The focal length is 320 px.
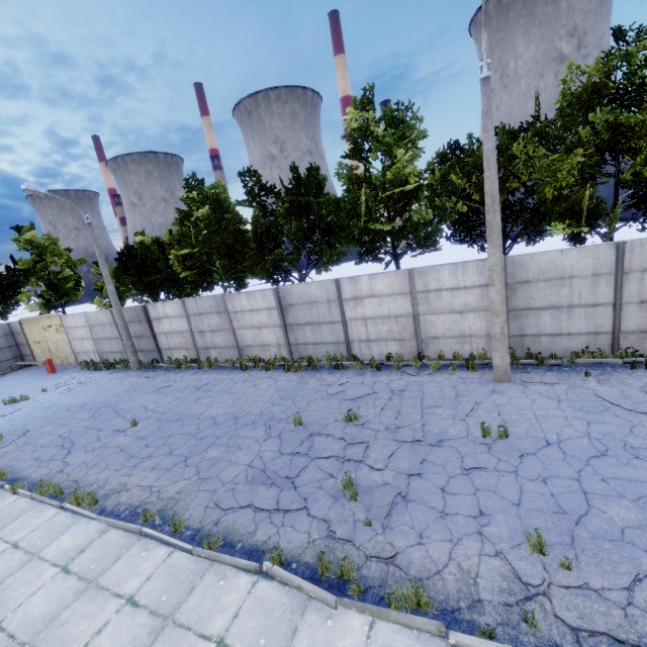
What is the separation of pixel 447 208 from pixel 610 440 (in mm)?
11377

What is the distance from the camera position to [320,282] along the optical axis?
45.5ft

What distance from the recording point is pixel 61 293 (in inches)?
1102

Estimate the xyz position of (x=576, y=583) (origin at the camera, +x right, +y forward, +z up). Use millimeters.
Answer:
(3513, 4488, -3612)

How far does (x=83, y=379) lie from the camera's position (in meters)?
19.3

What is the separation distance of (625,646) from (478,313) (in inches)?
360

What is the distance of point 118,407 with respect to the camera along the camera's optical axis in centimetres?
1398

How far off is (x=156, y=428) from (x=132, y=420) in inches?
44.3

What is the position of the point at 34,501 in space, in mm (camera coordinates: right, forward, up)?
(-7632, 8555, -4718)

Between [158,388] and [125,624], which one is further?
[158,388]

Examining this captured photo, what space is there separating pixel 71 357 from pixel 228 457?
71.0 feet

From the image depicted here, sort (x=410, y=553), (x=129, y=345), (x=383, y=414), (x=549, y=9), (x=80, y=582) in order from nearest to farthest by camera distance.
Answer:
1. (x=410, y=553)
2. (x=80, y=582)
3. (x=383, y=414)
4. (x=129, y=345)
5. (x=549, y=9)

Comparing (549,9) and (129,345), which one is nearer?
(129,345)

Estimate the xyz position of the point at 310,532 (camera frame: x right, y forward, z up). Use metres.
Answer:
(-0.24, 6.11, -3.94)

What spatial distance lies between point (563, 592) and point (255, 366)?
43.4ft

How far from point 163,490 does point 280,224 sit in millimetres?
14349

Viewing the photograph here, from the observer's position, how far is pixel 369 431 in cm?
896

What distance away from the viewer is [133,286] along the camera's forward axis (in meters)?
21.4

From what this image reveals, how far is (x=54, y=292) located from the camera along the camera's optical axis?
29.1 metres

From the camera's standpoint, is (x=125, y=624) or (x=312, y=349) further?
(x=312, y=349)

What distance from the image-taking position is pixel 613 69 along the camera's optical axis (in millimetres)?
11039

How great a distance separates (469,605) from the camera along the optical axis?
4492 mm

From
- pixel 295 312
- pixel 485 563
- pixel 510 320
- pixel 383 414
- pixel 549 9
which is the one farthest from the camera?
pixel 549 9
